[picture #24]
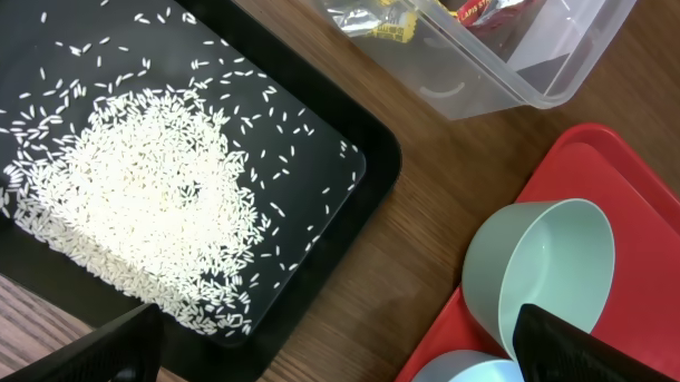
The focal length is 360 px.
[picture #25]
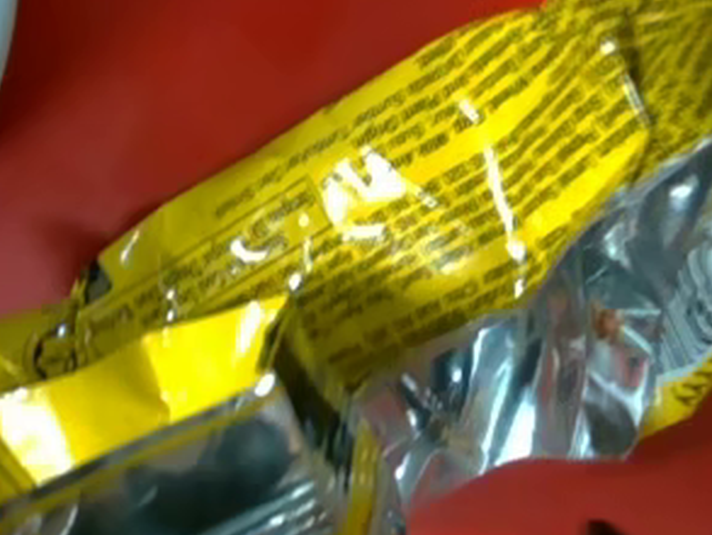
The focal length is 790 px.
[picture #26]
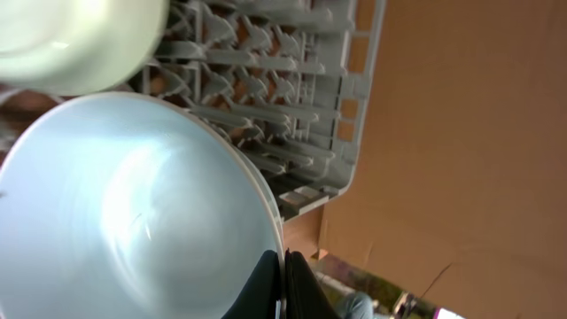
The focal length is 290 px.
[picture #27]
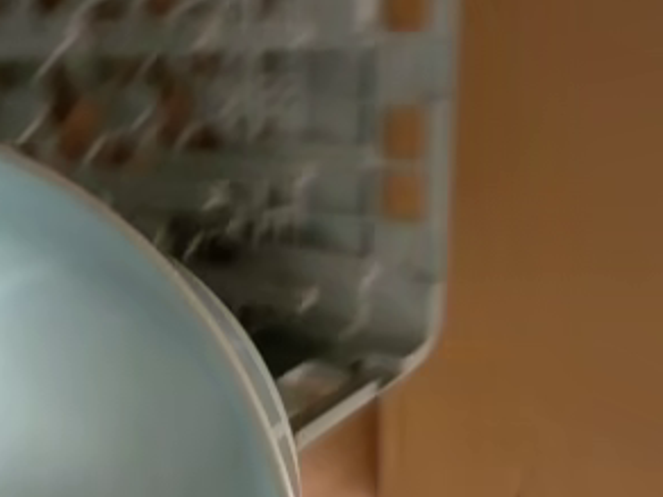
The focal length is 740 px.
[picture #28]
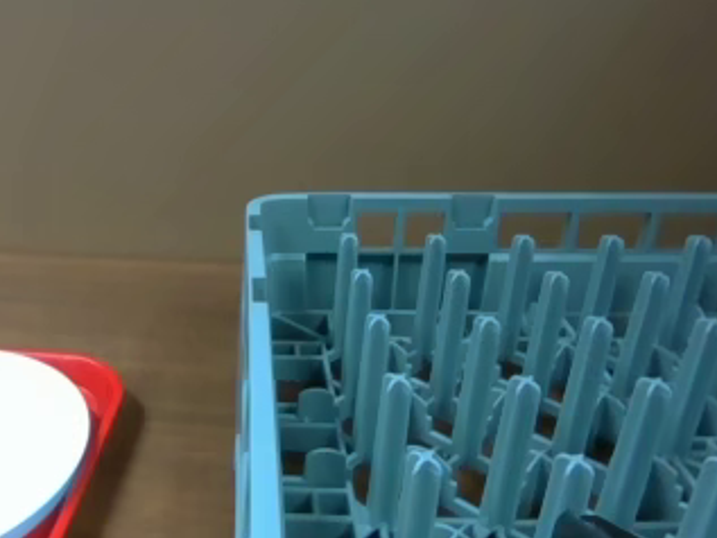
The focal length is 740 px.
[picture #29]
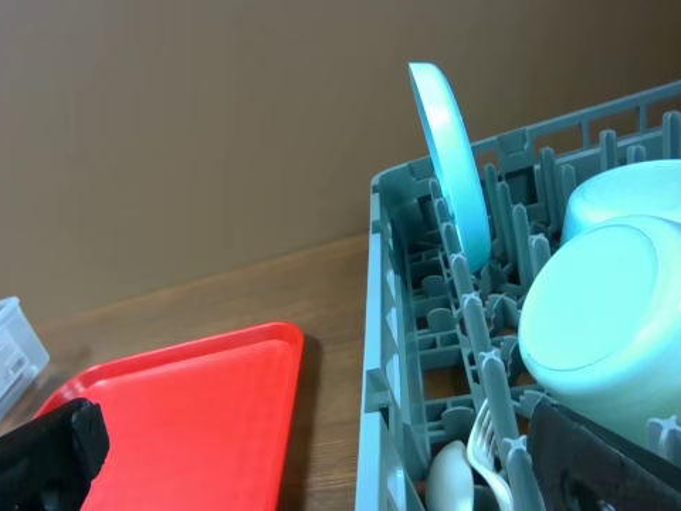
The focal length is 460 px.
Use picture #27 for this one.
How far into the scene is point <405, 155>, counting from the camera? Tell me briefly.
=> Estimated at 389 mm.
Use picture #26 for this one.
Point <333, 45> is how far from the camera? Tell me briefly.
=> Roughly 402 mm from the viewpoint.
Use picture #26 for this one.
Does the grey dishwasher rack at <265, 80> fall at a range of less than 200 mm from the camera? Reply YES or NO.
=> NO
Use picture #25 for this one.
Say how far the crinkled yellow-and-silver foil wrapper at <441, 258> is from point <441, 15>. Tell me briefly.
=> Estimated: 29 mm.
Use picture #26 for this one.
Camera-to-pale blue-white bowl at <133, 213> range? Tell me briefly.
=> Depth: 146 mm.
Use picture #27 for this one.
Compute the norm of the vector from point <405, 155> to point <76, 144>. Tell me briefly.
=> approx 169 mm
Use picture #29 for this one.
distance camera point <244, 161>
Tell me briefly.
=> Roughly 592 mm.
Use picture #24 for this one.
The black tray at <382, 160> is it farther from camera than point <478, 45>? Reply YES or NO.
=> YES
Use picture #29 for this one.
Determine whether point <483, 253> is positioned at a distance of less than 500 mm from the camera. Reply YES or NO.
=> YES
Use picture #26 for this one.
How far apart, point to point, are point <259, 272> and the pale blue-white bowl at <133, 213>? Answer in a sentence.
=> It's about 100 mm.
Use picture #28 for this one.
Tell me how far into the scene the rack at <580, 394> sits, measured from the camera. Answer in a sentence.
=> It's about 389 mm away.
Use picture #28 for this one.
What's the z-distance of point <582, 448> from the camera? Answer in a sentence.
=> I'd estimate 402 mm.
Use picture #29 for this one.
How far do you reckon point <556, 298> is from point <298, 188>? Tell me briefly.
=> 410 mm
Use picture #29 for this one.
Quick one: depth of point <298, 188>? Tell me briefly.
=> Approximately 608 mm.
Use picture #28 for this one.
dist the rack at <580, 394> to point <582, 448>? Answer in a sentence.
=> I'd say 32 mm.
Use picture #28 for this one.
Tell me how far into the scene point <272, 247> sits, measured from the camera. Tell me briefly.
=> Looks like 498 mm.
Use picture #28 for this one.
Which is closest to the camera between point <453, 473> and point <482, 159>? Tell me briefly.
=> Going with point <453, 473>.
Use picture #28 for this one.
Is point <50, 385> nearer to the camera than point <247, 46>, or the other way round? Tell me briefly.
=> Point <50, 385>.
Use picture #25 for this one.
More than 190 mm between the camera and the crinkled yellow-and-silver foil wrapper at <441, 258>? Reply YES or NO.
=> NO
